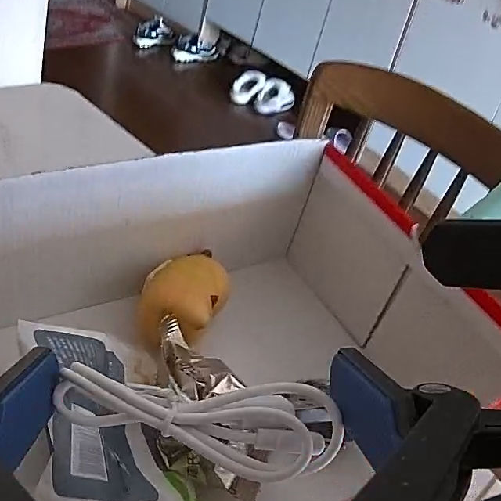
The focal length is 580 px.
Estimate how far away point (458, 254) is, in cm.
14.8
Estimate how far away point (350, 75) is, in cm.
80.5
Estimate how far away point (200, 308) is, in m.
0.343
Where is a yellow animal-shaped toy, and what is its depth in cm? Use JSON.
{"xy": [189, 288], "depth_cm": 34.8}
